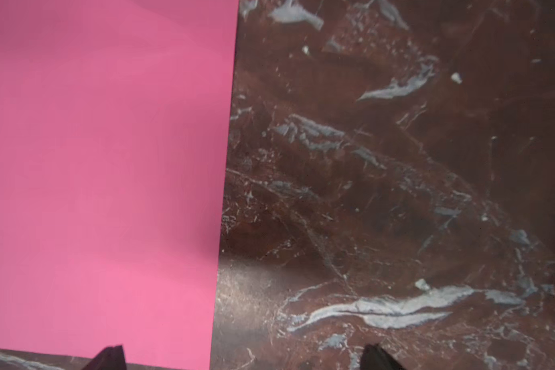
Give the distance from the end effector fingertips to the paper at (50, 169). Give it in metres. Just the number. 0.134
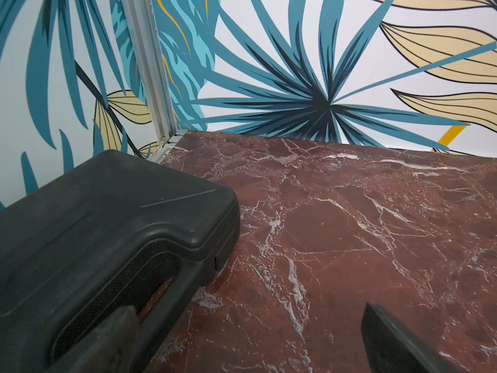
Give the distance from the end effector fingertips to the black plastic case at (56, 244). Give it in metres. Just the number. 0.171
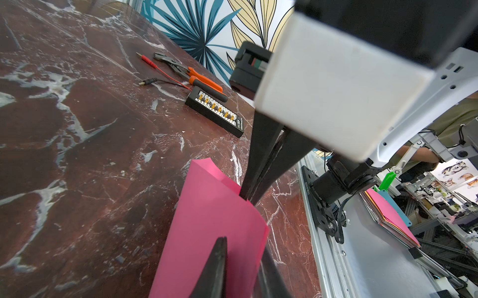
Give the distance from the end effector fingertips to the black connector strip at (216, 111). Give it in metres. Just the number. 0.320
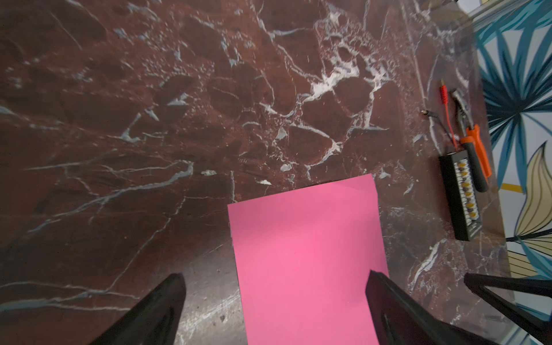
Give the distance from the end effector fingertips to the paper at (307, 253). Give it in metres. Just the number. 0.107
